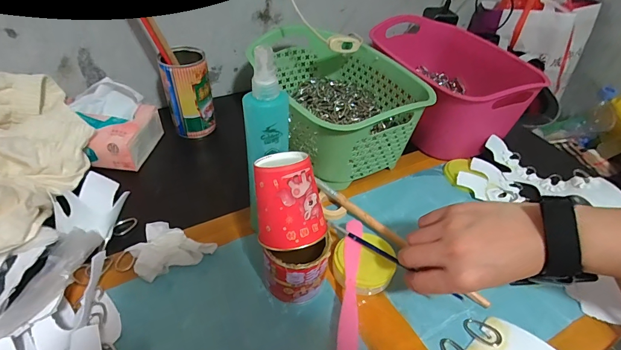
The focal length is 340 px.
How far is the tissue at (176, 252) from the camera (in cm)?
37.4
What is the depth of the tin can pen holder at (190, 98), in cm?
51.5
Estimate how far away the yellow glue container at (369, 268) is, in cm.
37.6
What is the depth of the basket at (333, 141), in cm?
51.4
